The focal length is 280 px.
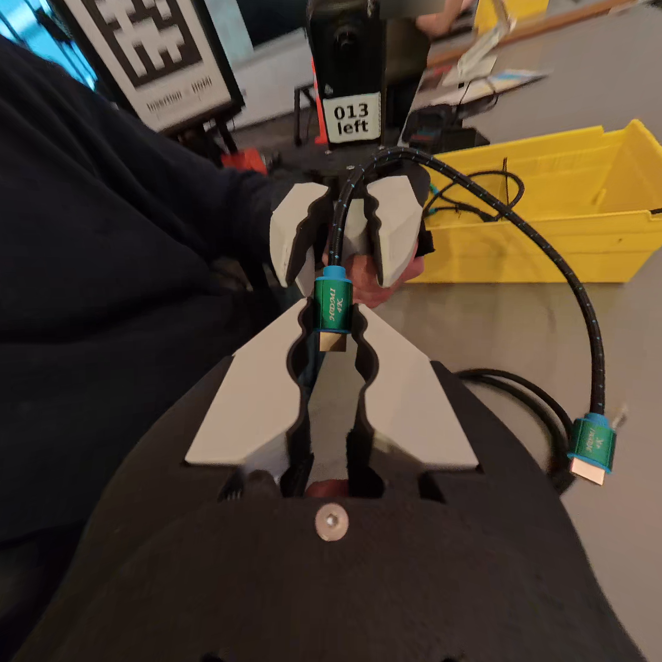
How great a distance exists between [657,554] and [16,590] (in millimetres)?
481

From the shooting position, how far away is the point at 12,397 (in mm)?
189

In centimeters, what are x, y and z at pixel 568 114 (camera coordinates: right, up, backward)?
(55.7, 50.7, -65.1)

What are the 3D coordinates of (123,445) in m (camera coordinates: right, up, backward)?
(-0.176, -0.098, -0.236)

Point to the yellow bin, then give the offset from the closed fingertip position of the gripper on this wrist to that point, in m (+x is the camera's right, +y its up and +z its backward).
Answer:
(514, 257), offset (0.227, 0.077, -0.192)

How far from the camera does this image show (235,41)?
3693 millimetres

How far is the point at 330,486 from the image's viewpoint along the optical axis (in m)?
0.28

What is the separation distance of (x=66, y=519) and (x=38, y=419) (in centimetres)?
9.0

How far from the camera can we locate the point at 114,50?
1.717ft

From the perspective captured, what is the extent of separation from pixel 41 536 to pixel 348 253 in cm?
33.5

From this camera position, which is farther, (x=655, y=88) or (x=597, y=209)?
(x=655, y=88)

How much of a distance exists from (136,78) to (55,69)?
16.44 inches

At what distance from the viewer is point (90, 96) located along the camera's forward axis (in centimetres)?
27.5

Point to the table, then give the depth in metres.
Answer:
(465, 322), 0.365 metres

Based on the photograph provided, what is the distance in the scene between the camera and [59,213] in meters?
0.23

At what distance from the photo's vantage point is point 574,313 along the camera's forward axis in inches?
12.94

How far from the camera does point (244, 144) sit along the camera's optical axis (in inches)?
159.73

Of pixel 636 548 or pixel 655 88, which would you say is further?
pixel 655 88

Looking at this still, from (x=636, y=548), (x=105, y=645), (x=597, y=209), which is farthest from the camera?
(x=597, y=209)

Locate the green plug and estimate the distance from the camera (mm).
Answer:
[332,310], 133 mm
